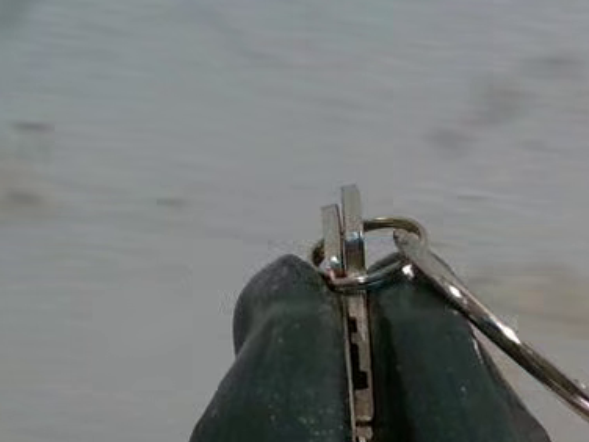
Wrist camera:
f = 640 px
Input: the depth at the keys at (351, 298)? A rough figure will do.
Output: Approximately 0.09 metres.
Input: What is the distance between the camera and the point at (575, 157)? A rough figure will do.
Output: About 0.18 metres.
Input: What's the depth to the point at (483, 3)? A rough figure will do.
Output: The depth is 0.17 metres.
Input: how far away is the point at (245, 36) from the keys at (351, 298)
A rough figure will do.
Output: Straight line: 0.10 metres.
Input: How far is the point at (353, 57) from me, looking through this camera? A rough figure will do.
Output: 0.17 metres from the camera.
